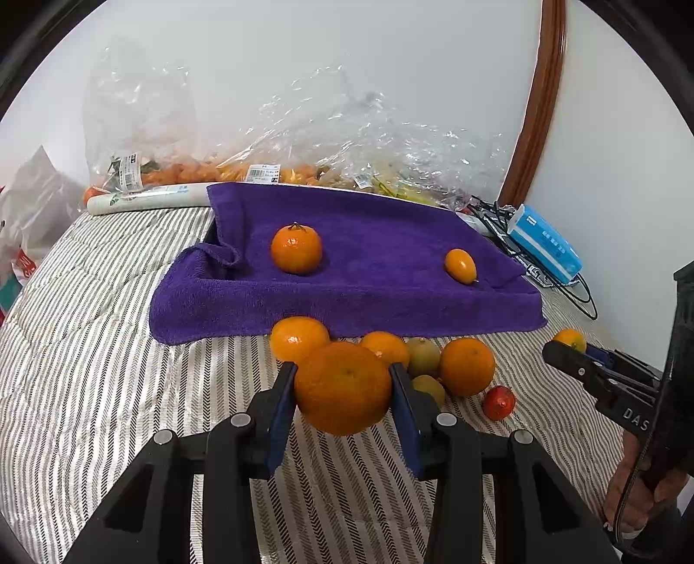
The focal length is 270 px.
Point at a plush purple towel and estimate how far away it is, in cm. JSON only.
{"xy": [381, 277], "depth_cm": 25.2}
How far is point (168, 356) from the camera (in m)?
0.146
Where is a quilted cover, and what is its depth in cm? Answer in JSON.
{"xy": [333, 484], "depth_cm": 11.1}
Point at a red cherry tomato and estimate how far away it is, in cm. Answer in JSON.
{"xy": [499, 400], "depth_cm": 15.2}
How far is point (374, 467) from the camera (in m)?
0.122
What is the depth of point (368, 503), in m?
0.105
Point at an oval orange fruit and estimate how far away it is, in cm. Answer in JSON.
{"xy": [343, 386], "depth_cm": 9.4}
